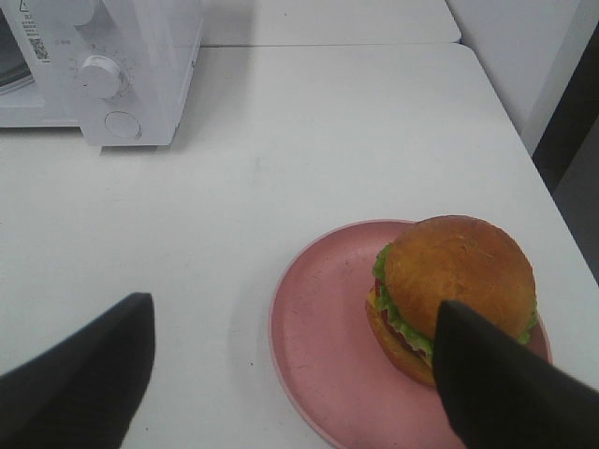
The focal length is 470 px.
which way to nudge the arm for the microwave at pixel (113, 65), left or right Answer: Left, no doubt.
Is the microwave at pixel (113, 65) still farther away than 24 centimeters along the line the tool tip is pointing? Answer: Yes
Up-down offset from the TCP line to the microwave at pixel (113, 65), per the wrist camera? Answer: 4.4 centimeters up.
